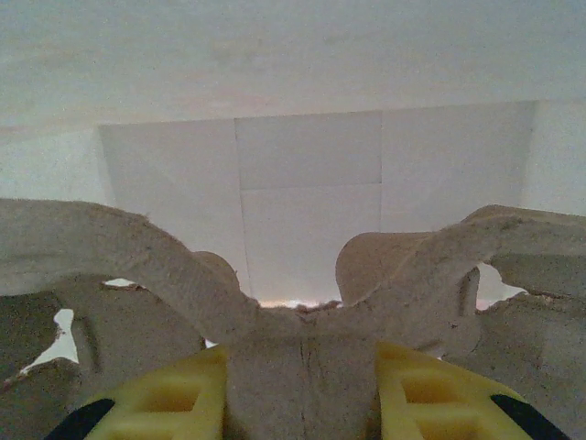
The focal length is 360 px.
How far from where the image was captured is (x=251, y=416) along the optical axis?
6.2 centimetres

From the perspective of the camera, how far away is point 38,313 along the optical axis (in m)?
0.097

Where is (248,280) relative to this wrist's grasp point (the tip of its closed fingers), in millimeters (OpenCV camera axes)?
(-28, -1, 112)

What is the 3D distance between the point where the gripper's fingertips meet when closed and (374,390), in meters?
0.031

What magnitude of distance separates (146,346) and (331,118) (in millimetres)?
124

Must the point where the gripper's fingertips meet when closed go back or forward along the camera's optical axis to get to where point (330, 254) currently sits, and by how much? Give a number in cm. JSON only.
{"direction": "forward", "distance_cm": 10.3}

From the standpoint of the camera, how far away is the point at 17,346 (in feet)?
0.311

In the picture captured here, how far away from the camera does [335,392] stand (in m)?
0.064

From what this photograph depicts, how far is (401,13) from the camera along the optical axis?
6.01 inches

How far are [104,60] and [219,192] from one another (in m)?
0.081

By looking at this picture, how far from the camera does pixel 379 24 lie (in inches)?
6.08

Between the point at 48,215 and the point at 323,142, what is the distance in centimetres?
13.1

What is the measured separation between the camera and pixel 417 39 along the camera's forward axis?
6.14 inches

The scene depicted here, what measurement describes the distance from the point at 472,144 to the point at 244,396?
15.8cm

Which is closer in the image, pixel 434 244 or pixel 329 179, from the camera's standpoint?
pixel 434 244

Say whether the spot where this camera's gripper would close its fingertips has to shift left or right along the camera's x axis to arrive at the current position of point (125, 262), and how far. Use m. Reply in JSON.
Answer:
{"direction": "left", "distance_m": 0.031}

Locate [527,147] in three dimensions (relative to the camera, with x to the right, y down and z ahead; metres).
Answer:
(0.112, -0.035, 0.170)

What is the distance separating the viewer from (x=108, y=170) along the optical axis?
18.5 cm

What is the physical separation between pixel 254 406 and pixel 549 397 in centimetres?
8.5

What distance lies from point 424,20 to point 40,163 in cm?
20.0

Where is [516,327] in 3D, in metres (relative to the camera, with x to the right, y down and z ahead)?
(0.063, 0.031, 0.101)

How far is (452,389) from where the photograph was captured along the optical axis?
0.066 m

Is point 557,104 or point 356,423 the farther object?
point 557,104

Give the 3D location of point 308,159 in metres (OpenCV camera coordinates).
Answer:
(0.006, -0.030, 0.178)

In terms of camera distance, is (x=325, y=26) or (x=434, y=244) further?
(x=325, y=26)
